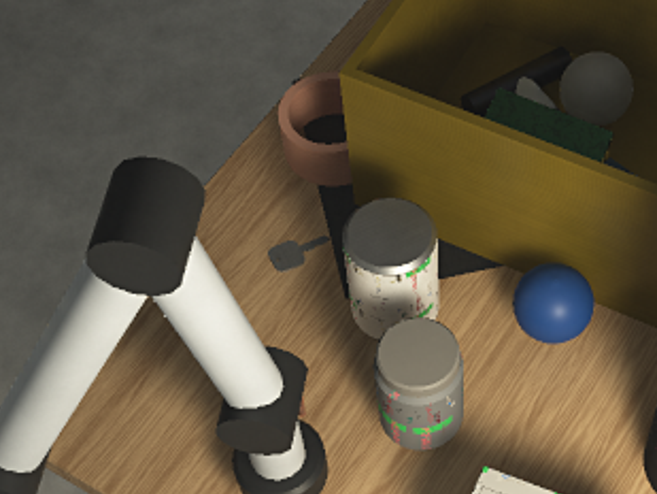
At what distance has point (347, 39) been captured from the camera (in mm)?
1255

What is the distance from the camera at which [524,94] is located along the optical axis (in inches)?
45.78

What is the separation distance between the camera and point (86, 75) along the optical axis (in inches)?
94.17

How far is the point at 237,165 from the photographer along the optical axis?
117.6 centimetres

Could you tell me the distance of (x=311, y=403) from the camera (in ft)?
3.374

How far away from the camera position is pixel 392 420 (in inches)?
37.95

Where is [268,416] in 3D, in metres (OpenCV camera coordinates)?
(-0.040, 0.115, 0.860)

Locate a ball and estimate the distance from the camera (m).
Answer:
(553, 303), 0.990 m

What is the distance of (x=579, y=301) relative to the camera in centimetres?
99.4

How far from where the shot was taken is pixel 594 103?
1118mm
